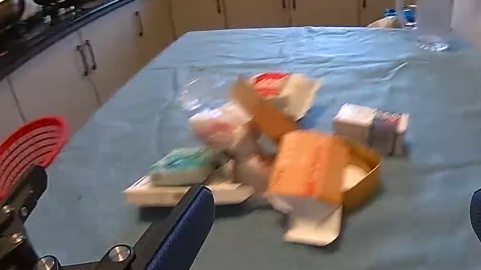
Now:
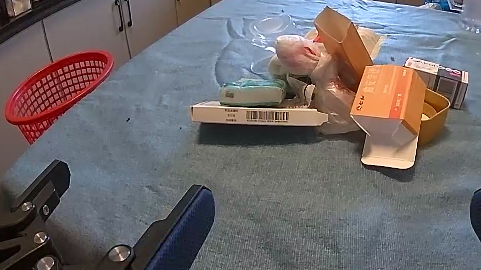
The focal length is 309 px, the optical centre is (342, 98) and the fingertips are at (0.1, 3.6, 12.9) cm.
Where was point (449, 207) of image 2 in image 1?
out of view
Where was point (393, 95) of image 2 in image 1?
[310, 166]
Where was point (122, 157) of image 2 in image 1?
[75, 238]
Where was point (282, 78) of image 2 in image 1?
[208, 149]
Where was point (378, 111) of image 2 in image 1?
[294, 187]
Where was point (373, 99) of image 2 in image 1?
[290, 173]
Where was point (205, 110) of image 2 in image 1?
[138, 192]
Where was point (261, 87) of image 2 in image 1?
[183, 168]
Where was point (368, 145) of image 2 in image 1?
[292, 218]
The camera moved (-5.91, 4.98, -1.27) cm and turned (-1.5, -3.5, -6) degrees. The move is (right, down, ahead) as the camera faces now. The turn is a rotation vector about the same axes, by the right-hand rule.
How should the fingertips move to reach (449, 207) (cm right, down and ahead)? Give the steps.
Same point in image 1: out of view, so can't triangulate
Depth ≈ 21.1 cm
Right of the camera ≈ 8.0 cm
Down from the camera ≈ 8.1 cm
Offset = (right, down, depth) - fingertips = (8.0, 8.1, 21.1) - (0.1, 3.6, 12.9) = (7.9, 4.5, 8.2) cm
Would the fingertips close on that exact spot? no
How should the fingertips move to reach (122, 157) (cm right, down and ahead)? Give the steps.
Same point in image 1: (75, 238)
Lens distortion: too large to triangulate
Depth ≈ 21.8 cm
Right of the camera ≈ -19.4 cm
Down from the camera ≈ 5.2 cm
Offset = (right, down, depth) - fingertips = (-19.4, 5.2, 21.8) - (0.1, 3.6, 12.9) = (-19.5, 1.6, 8.9) cm
Would the fingertips close on that exact spot? no
